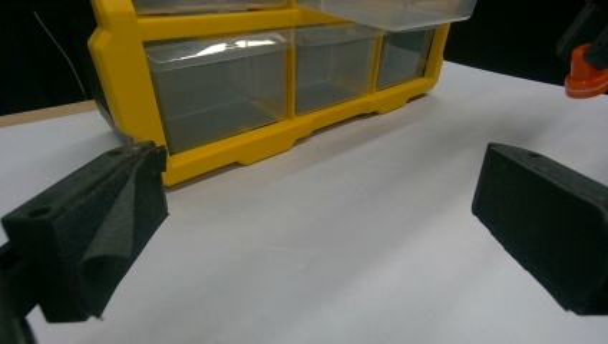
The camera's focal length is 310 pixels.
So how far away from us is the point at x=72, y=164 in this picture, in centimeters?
I'd estimate 26.2 cm.
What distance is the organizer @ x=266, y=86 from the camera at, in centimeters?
The organizer @ x=266, y=86 sits about 25.6 cm away.
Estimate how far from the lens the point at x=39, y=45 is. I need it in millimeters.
The camera is 813 mm from the point at x=39, y=45.
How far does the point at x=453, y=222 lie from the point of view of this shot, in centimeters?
21.8 cm or so.
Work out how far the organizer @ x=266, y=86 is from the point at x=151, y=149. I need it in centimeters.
approx 18.3 cm
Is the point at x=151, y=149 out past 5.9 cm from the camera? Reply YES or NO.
YES
